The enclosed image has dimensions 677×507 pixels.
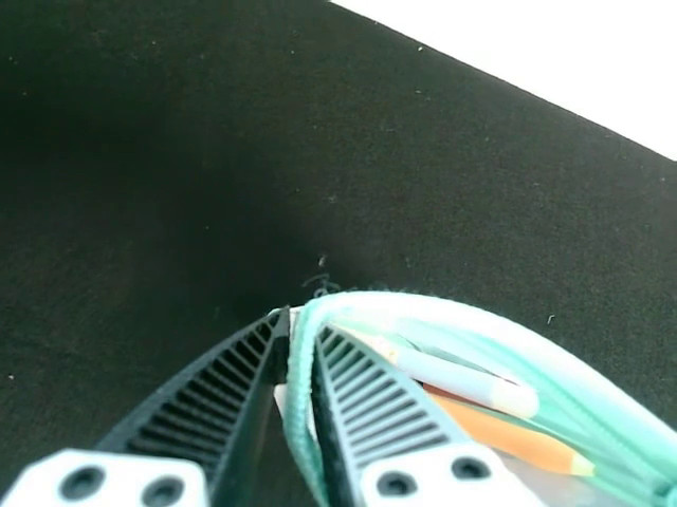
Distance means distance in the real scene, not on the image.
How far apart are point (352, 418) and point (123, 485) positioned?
0.134ft

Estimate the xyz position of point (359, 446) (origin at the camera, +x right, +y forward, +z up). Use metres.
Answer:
(0.006, 0.085, -0.035)

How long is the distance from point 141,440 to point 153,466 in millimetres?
12

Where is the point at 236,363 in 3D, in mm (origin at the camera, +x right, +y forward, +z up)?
(-21, 110, -27)

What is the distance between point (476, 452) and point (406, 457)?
1.2 centimetres

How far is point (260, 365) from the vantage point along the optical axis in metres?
0.110

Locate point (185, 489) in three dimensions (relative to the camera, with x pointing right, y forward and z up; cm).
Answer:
(-2.0, 6.9, -3.5)

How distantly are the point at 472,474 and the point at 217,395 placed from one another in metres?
0.049

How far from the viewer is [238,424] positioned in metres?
0.091

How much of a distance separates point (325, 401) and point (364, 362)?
0.046ft

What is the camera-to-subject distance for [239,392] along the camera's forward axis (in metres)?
0.100

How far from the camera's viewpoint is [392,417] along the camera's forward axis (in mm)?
91

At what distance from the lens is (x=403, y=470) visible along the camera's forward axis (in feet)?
0.243

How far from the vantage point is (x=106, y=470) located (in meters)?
0.071

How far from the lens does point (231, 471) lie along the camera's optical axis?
0.086 meters

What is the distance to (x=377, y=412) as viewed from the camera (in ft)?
0.305

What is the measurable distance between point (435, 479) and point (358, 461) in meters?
0.014

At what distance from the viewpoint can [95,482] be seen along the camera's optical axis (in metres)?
0.072
